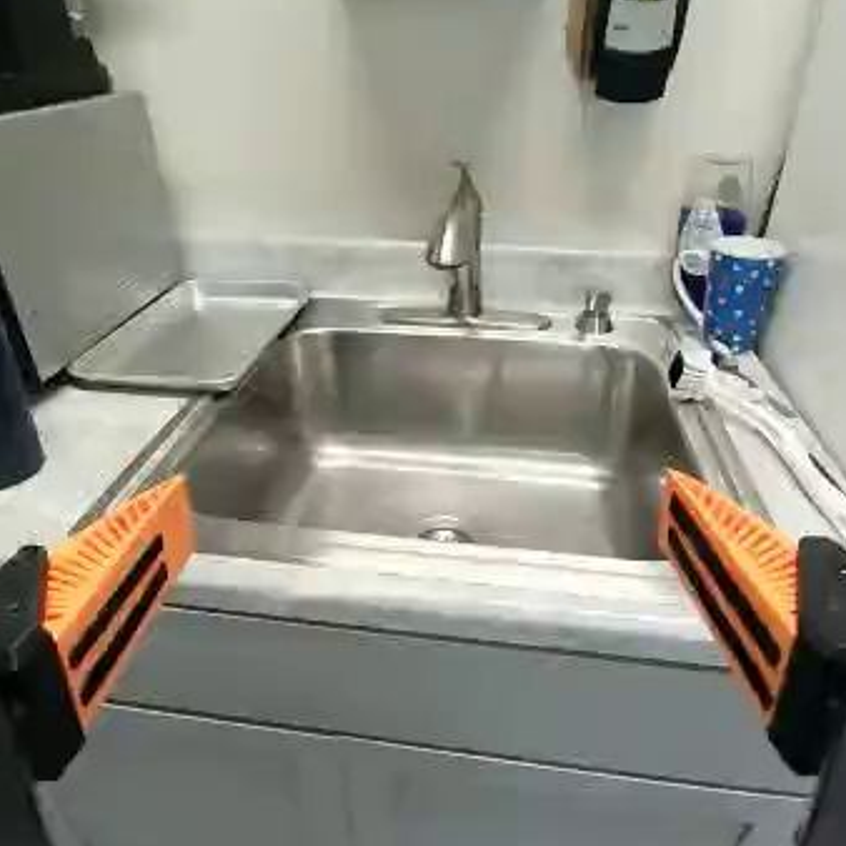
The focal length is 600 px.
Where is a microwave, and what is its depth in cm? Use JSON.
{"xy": [33, 216], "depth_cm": 68.2}
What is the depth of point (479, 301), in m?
0.91
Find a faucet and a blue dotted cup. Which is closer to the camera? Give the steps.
Faucet: at (456, 236), depth ≈ 67.5 cm
Blue dotted cup: at (744, 266), depth ≈ 75.6 cm
Comparison: 67.5 < 75.6
Closer: faucet
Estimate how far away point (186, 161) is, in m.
0.98
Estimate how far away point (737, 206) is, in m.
0.84
